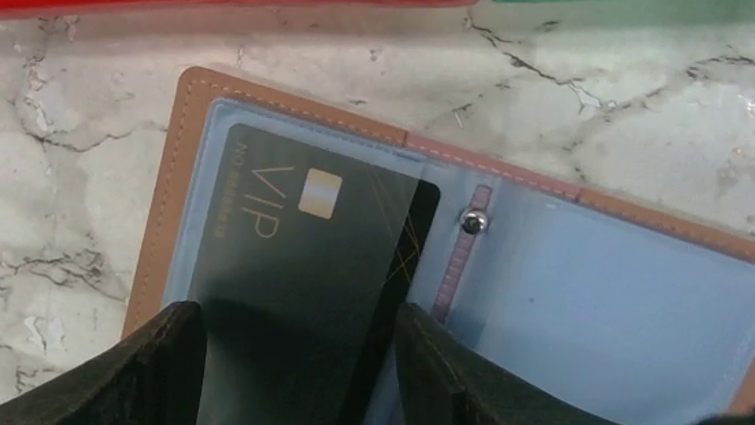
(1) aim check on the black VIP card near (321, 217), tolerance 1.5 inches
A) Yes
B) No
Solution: A
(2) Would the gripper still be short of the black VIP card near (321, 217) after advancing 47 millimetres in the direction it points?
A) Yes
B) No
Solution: B
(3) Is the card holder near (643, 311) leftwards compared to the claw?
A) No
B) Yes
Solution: A
